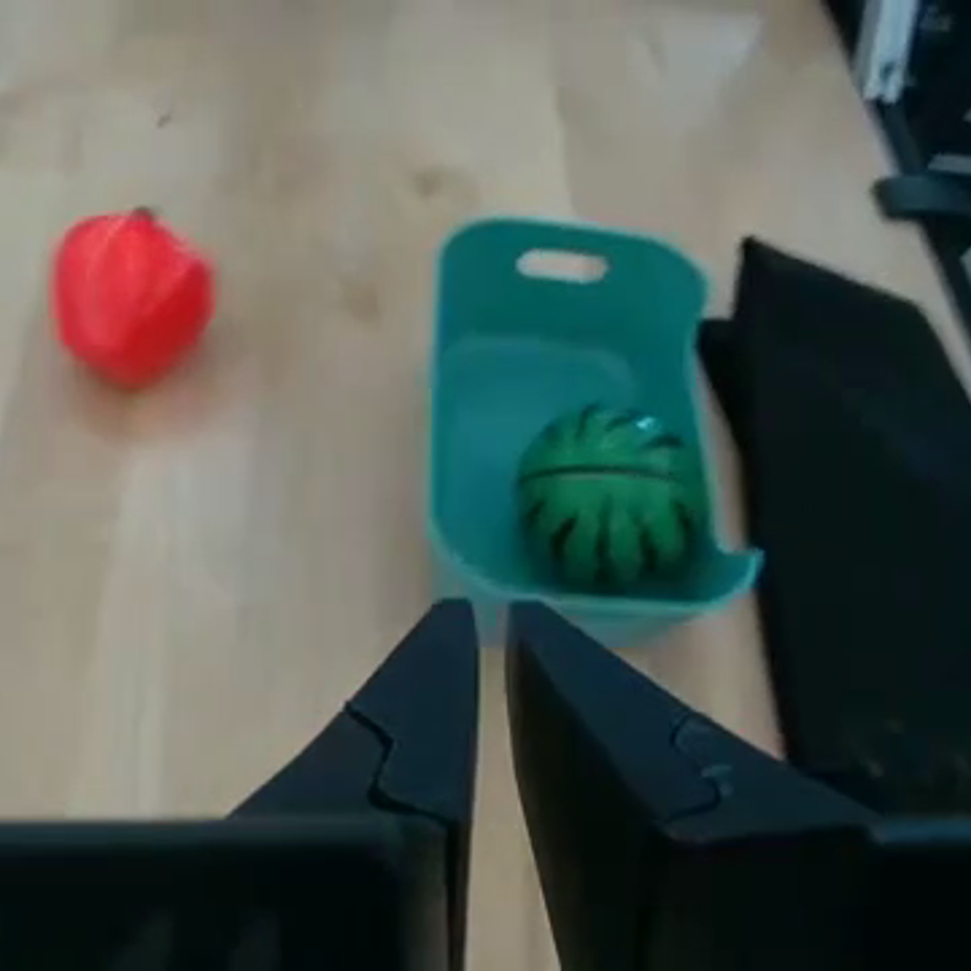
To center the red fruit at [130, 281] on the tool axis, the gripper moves 11 cm to the left and 2 cm up.
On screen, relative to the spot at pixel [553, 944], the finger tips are higher.
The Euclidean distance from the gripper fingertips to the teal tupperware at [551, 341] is 28 cm.
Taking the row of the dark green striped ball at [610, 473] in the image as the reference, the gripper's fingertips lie below it.
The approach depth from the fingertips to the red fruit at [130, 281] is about 22 cm.
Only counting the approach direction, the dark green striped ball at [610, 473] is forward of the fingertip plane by 17 cm.
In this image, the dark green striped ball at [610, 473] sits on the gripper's right.
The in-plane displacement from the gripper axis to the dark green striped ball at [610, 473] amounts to 5 cm to the right and 3 cm down.
